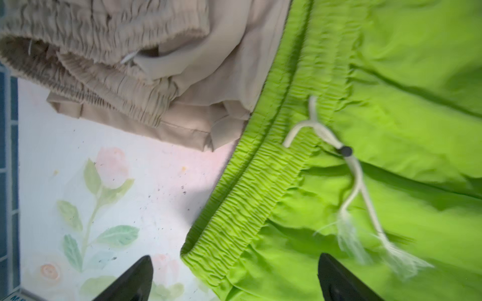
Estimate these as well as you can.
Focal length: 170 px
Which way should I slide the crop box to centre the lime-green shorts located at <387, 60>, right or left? right
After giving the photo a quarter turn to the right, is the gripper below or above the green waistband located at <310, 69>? above
